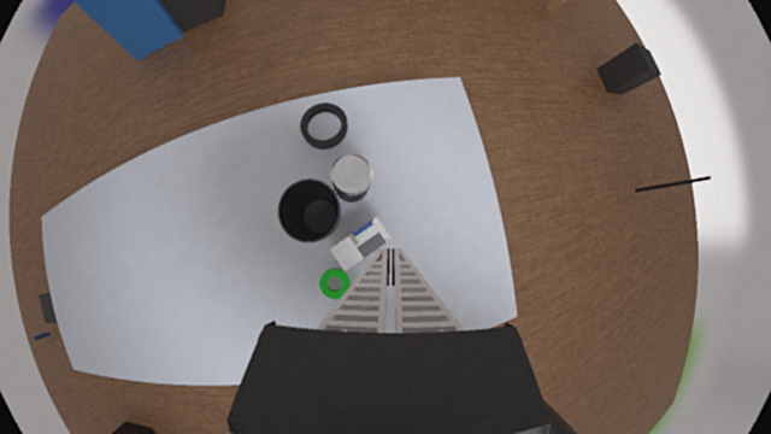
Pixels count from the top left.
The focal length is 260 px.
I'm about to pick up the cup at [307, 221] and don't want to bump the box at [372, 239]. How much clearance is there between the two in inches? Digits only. 0.7
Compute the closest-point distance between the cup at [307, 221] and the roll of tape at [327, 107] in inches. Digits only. 4.1
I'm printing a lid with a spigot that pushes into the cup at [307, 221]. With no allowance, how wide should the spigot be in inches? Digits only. 3.7
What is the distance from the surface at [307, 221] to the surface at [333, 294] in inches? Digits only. 6.3
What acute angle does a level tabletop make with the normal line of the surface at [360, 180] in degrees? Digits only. 89
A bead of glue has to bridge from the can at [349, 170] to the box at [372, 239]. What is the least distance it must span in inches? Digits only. 1.9
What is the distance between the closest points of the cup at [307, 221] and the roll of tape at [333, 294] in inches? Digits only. 2.8
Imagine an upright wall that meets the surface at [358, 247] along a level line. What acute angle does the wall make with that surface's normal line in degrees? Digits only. 0
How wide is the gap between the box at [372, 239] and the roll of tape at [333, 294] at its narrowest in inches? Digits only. 0.7
